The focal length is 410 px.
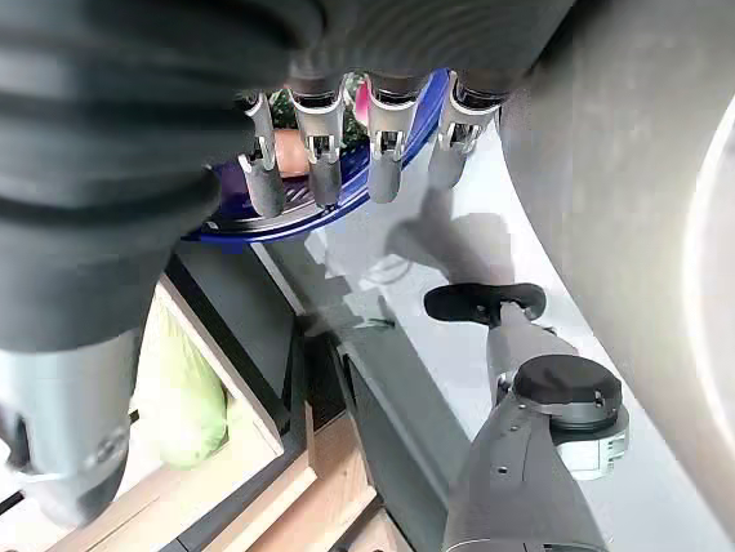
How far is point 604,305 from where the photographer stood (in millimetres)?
90

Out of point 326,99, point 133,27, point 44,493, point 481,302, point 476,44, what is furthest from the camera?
point 481,302

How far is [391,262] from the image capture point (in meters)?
0.71

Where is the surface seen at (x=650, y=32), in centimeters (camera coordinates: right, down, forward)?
(4.4, -3.8, 6.8)

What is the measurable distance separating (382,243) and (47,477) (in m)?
0.66

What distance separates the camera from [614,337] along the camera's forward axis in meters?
0.09

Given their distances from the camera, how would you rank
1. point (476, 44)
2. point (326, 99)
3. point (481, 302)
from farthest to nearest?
point (481, 302), point (326, 99), point (476, 44)

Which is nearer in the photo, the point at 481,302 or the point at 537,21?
the point at 537,21

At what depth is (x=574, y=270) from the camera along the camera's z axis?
0.10 m

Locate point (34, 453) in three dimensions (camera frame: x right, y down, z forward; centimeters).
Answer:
(-4.9, 2.6, 5.6)

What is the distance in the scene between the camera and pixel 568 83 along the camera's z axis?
84 mm

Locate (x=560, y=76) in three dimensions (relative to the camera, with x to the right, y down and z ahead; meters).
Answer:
(0.038, -0.039, 0.085)

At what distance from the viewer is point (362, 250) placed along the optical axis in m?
0.72

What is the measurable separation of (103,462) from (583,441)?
34.4 cm

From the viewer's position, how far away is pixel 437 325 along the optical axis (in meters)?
0.72

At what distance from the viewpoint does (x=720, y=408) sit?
7.1 centimetres

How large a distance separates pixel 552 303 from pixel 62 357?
26.63 inches

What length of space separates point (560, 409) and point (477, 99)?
269 mm

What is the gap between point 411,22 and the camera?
75mm

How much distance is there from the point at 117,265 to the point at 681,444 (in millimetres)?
105

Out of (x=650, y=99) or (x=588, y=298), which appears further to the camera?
(x=588, y=298)

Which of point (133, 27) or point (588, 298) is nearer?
point (133, 27)

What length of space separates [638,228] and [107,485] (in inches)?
4.20
